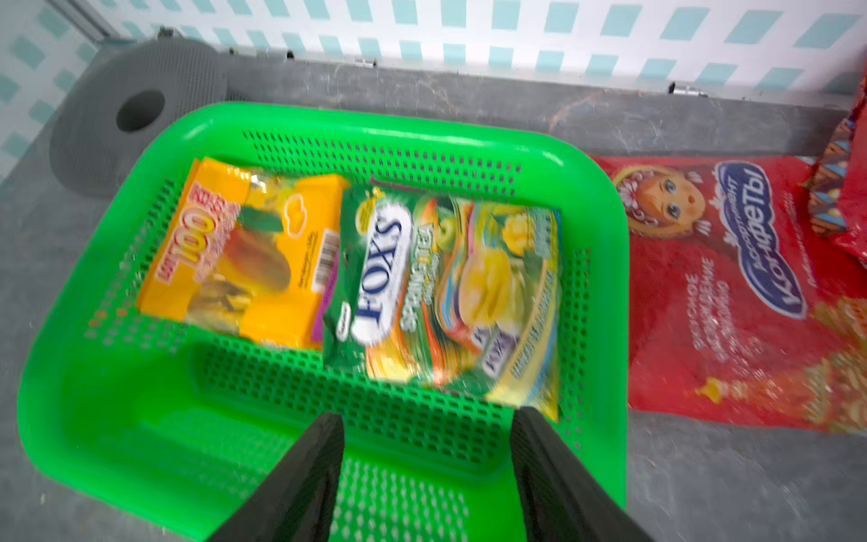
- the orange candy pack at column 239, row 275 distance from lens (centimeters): 25
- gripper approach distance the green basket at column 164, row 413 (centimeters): 10
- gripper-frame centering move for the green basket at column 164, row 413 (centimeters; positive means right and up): [-21, -12]
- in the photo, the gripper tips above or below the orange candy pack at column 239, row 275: below
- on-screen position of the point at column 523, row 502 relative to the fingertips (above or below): below
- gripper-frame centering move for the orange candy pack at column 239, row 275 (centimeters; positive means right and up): [-16, -3]
